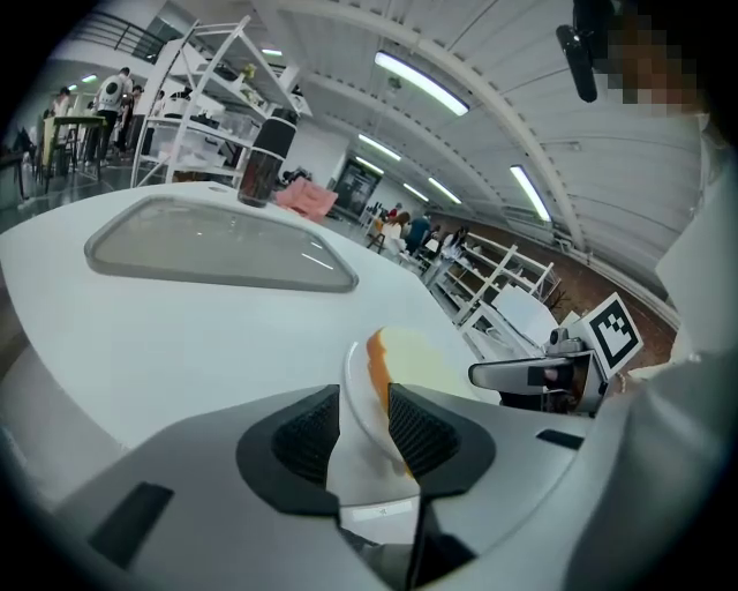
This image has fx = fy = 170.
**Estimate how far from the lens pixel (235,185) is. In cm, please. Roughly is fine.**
231

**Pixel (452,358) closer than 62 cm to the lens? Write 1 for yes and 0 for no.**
1

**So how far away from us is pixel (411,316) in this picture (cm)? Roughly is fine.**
32

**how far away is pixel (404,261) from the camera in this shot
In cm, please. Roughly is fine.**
370

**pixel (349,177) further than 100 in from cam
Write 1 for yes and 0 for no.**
1

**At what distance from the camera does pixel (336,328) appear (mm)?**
187

